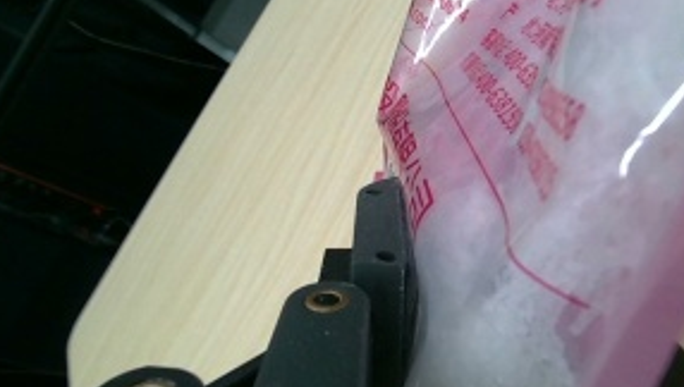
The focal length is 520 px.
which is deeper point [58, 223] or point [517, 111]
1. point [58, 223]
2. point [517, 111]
1
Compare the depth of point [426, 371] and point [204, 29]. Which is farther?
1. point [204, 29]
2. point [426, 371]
1
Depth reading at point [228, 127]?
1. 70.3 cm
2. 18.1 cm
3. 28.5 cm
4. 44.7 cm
4
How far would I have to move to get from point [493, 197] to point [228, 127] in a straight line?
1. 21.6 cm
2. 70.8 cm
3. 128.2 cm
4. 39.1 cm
4
